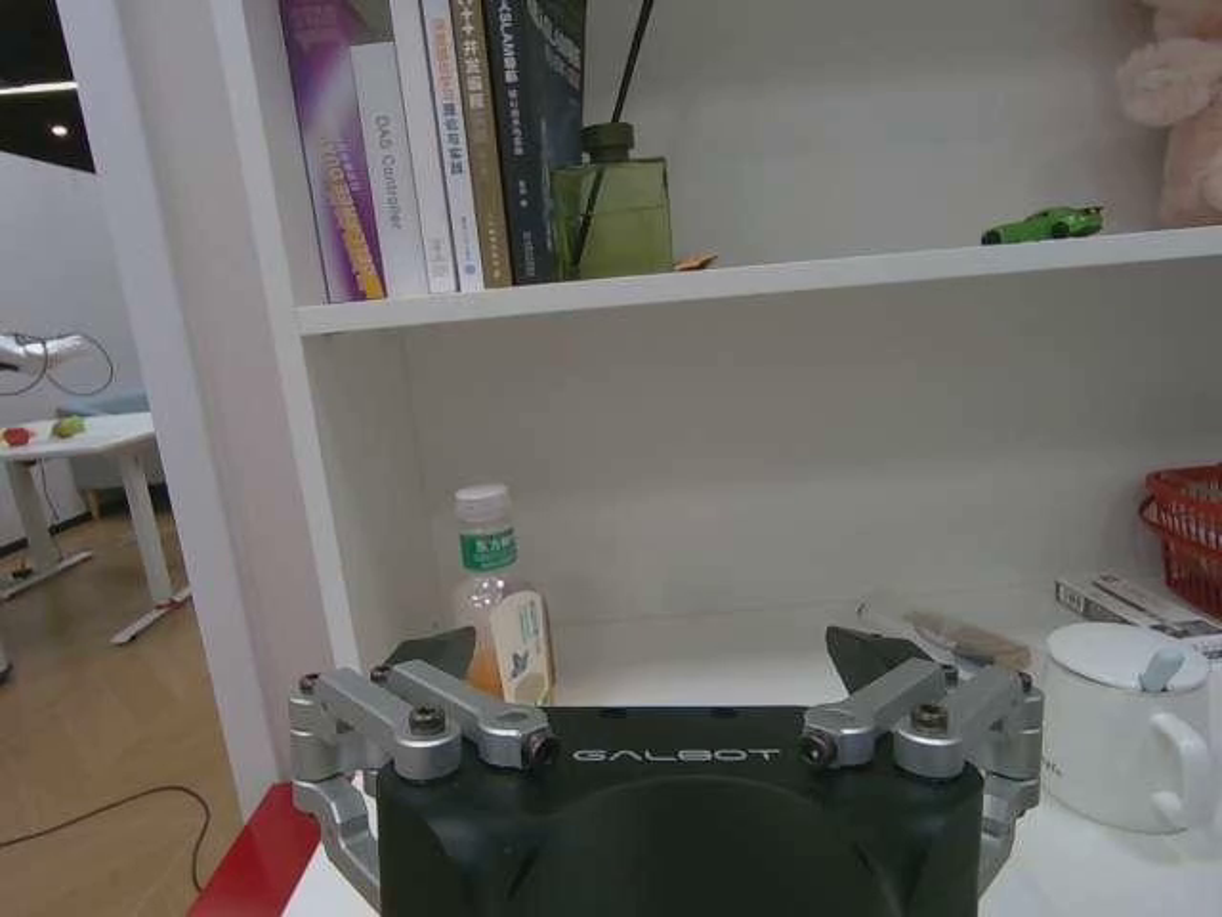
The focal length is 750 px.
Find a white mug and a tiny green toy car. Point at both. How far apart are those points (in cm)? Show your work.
White mug: pixel (1127, 721), depth ≈ 42.8 cm
Tiny green toy car: pixel (1041, 226), depth ≈ 55.2 cm
Gap across the image ≈ 32.5 cm
Depth gap = 55.2 − 42.8 = 12.4 cm
Distance = √(gap across the image² + depth gap²) = √(32.5² + 12.4²) = 34.8 cm
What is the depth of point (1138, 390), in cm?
74.0
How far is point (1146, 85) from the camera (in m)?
0.586
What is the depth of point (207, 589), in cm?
78.4
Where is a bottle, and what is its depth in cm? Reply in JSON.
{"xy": [501, 614], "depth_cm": 54.6}
